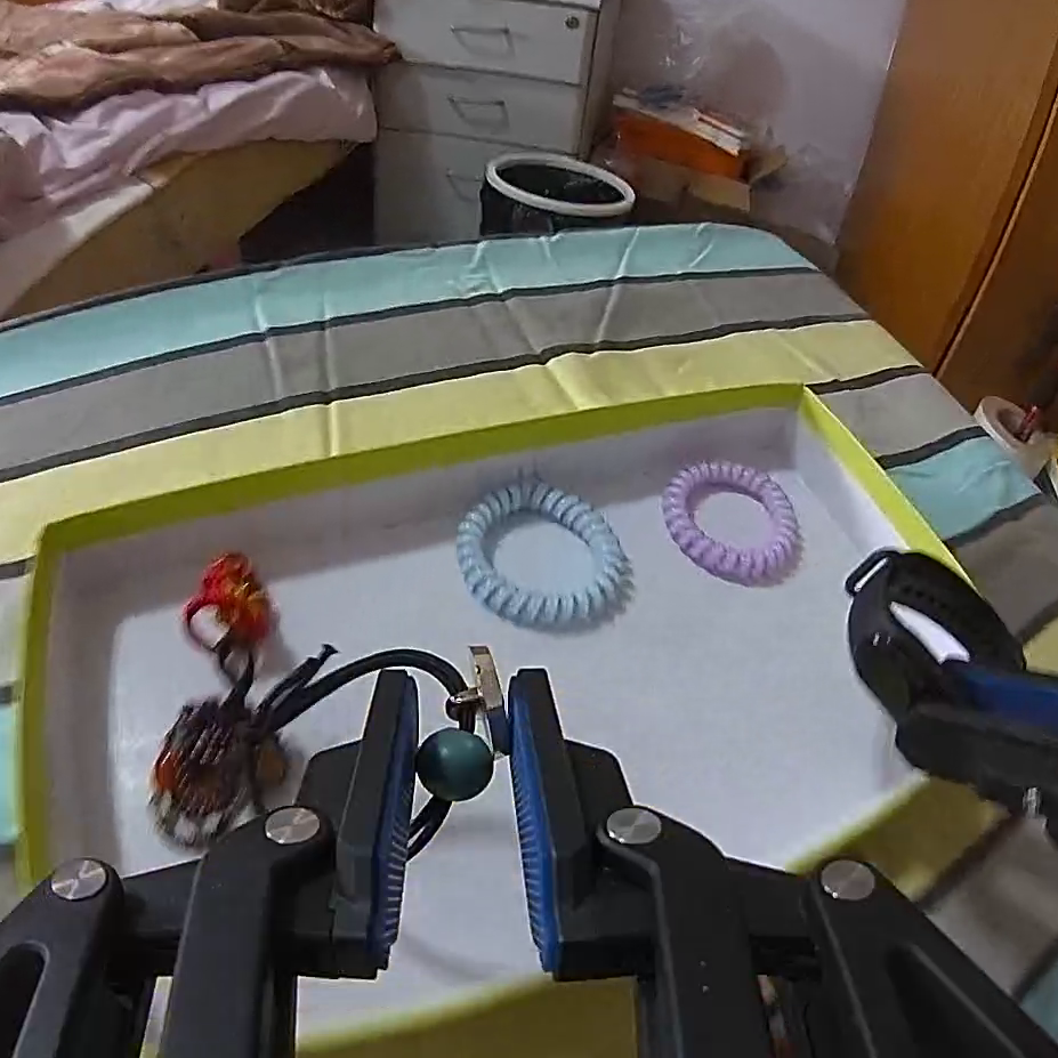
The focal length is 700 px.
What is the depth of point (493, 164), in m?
1.061
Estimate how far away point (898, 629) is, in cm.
13.9
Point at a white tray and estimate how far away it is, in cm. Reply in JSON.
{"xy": [737, 717], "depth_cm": 19.1}
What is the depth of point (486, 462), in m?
0.229
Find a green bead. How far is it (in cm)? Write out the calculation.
Location: (452, 764)
Opposite edges: (428, 791), (481, 737)
Apparent size = √((481 - 428)² + (791 - 737)²) = 76 px
Real size ≈ 1.3 cm
Distance from the camera = focal length · real size / apparent size = 700 · 1.3 / 76 = 12.0 cm
